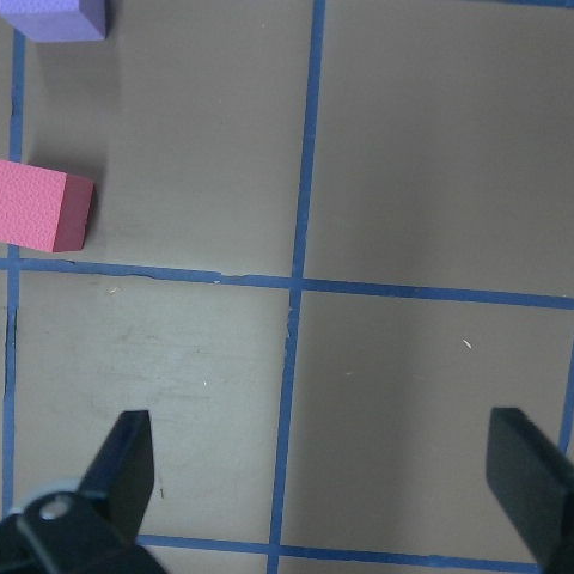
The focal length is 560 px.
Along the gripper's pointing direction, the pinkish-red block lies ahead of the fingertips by 0.256 metres.
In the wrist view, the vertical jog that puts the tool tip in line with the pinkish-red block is 0.042 metres up.
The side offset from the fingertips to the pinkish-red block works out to 0.195 metres to the left.
